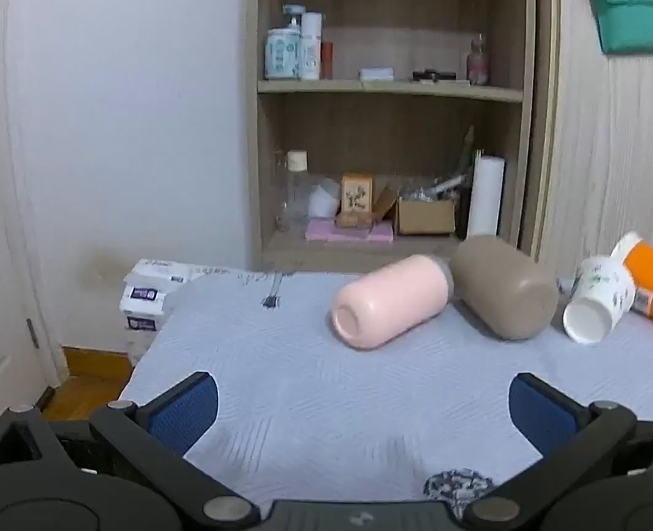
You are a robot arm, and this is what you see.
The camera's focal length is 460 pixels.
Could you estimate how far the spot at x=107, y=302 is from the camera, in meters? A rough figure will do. ~1.33 m.
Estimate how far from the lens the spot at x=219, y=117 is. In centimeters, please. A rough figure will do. ~109 cm.
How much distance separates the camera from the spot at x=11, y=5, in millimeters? ~960 mm.
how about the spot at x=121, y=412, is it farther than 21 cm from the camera No.
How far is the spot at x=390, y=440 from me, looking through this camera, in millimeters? ~286 mm.
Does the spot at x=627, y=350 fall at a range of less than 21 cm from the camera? No.
